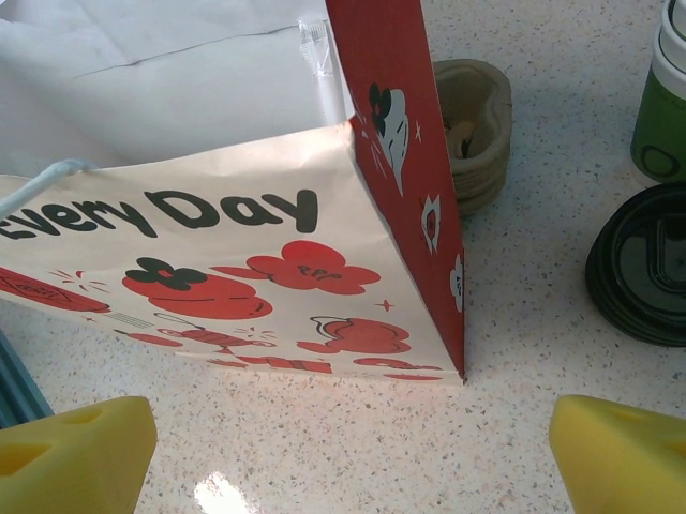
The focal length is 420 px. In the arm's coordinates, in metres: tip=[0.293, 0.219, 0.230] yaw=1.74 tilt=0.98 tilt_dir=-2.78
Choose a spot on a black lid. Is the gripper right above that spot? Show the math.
Black lid: pixel (637, 257)
Spot straight below the gripper: (445, 462)
Error right in the image ~ 0.134 m
Error up in the image ~ 0.108 m
Image right, in the arm's axes = (cos(yaw), sin(yaw)) = (cos(1.74), sin(1.74)) = (-0.168, 0.986)
Image up, in the arm's axes = (-sin(yaw), cos(yaw)) = (-0.986, -0.168)
Move = error right * image right + error up * image up = 0.134 * (-0.168, 0.986) + 0.108 * (-0.986, -0.168) = (-0.129, 0.114) m
Goal = tip + move = (0.293, 0.219) + (-0.129, 0.114) = (0.164, 0.333) m
Distance to move = sqrt((-0.129)**2 + 0.114**2) = 0.172 m
Lined up (within 0.02 m)? 0.172 >= 0.02, so no
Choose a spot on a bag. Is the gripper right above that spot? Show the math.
Bag: pixel (258, 229)
Spot straight below the gripper: (445, 462)
Error right in the image ~ -0.019 m
Error up in the image ~ 0.044 m
Image right, in the arm's axes = (cos(yaw), sin(yaw)) = (cos(1.74), sin(1.74)) = (-0.168, 0.986)
Image up, in the arm's axes = (-sin(yaw), cos(yaw)) = (-0.986, -0.168)
Move = error right * image right + error up * image up = -0.019 * (-0.168, 0.986) + 0.044 * (-0.986, -0.168) = (-0.040, -0.026) m
Goal = tip + move = (0.293, 0.219) + (-0.040, -0.026) = (0.253, 0.193) m
Distance to move = sqrt((-0.040)**2 + (-0.026)**2) = 0.048 m
Lined up (within 0.02 m)? 0.048 >= 0.02, so no
